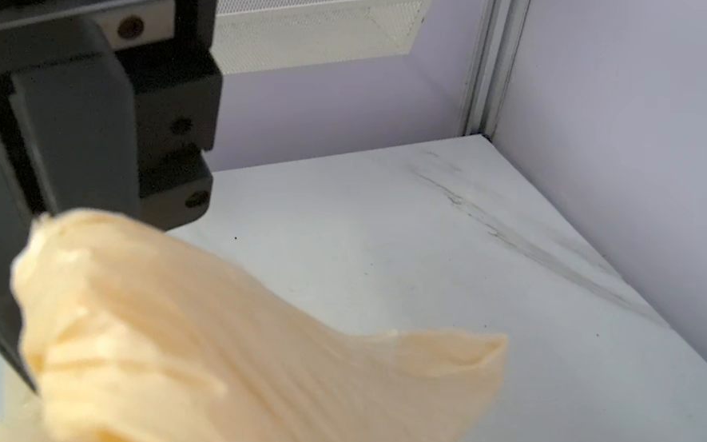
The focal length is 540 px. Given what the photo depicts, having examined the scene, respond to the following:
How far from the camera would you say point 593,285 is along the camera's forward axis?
1.631ft

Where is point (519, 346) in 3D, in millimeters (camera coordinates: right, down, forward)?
(122, 92, 433)

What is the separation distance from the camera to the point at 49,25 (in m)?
0.097

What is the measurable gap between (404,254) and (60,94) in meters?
0.434

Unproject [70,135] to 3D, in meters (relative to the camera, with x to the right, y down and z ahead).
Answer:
(-0.050, -0.014, 0.091)

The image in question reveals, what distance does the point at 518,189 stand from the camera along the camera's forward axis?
61.2 cm

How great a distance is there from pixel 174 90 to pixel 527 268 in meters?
0.435

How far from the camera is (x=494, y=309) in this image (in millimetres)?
463

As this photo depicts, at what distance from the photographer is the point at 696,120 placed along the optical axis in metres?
0.471

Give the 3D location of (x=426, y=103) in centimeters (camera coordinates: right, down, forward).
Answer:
(8.0, -12.7, 70.1)

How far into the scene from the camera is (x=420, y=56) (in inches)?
26.18

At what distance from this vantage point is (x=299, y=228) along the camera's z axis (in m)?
0.534

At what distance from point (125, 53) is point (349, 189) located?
18.63 inches

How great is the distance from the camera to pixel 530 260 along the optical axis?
51.7 centimetres

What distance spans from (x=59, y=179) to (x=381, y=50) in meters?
0.438

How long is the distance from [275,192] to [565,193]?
0.294 m

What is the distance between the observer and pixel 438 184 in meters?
0.608

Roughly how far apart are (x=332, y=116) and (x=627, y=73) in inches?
11.28
